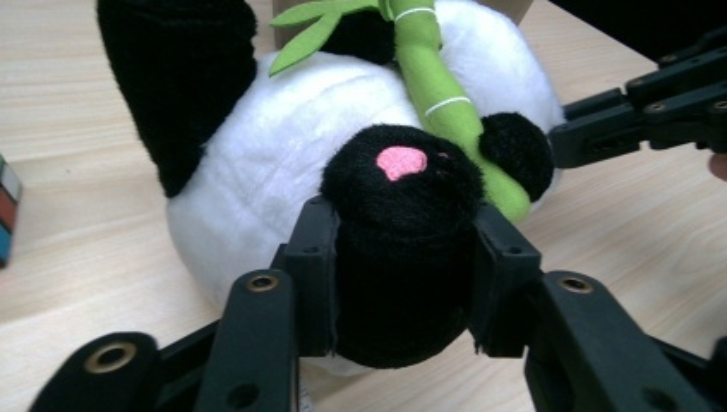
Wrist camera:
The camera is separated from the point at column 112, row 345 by 2.2 in.
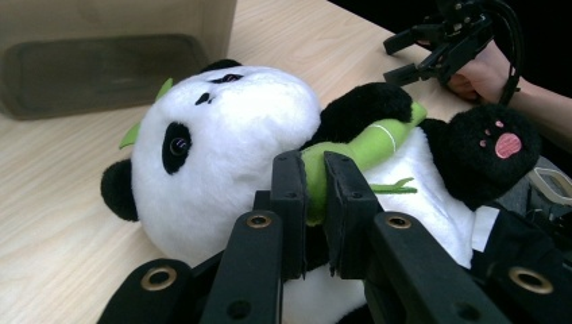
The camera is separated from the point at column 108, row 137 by 10.0 in.
